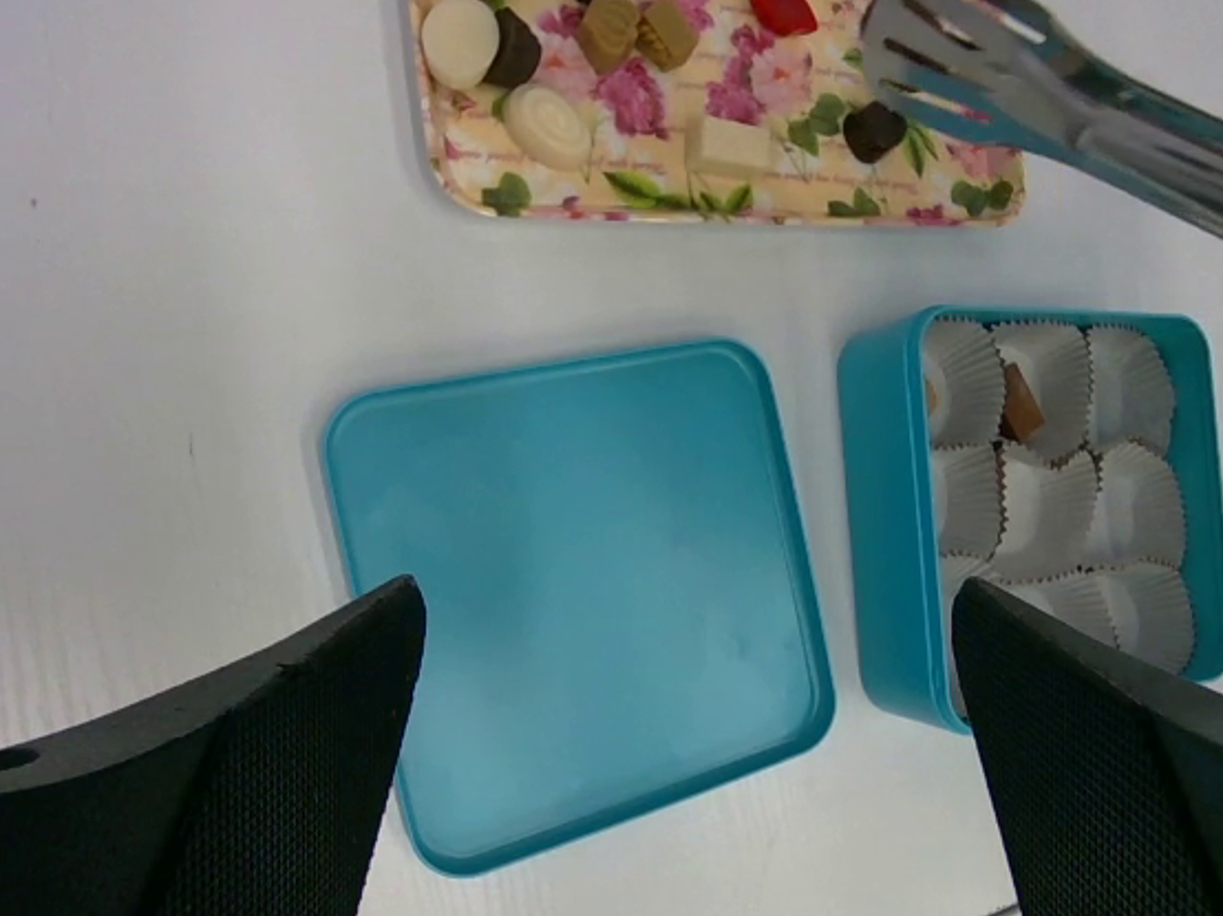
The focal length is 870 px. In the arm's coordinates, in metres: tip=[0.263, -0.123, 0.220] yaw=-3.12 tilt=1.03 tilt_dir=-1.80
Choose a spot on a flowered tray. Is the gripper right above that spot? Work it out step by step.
Flowered tray: pixel (795, 87)
Going straight down, the gripper lands at: (483, 592)
Gap right in the image ≈ 0.134 m
Gap up in the image ≈ 0.234 m
Image right, in the arm's axes = (cos(yaw), sin(yaw)) = (cos(-3.12), sin(-3.12)) = (-1.000, -0.022)
Image up, in the arm's axes = (-sin(yaw), cos(yaw)) = (0.022, -1.000)
Move = gap right × image right + gap up × image up = 0.134 × (-1.000, -0.022) + 0.234 × (0.022, -1.000) = (-0.129, -0.237) m
Target = tip + move = (0.263, -0.123) + (-0.129, -0.237) = (0.134, -0.360) m
Distance to move = √((-0.129)² + (-0.237)²) = 0.270 m
Lined up (within 0.02 m)? 0.270 ≥ 0.02, so no
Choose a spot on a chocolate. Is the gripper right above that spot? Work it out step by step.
Chocolate: pixel (519, 49)
Going straight down, the gripper lands at: (483, 592)
Gap right in the image ≈ 0.004 m
Gap up in the image ≈ 0.211 m
Image right, in the arm's axes = (cos(yaw), sin(yaw)) = (cos(-3.12), sin(-3.12)) = (-1.000, -0.022)
Image up, in the arm's axes = (-sin(yaw), cos(yaw)) = (0.022, -1.000)
Move = gap right × image right + gap up × image up = 0.004 × (-1.000, -0.022) + 0.211 × (0.022, -1.000) = (0.001, -0.211) m
Target = tip + move = (0.263, -0.123) + (0.001, -0.211) = (0.264, -0.334) m
Distance to move = √(0.001² + (-0.211)²) = 0.211 m
Lined up (within 0.02 m)? 0.211 ≥ 0.02, so no
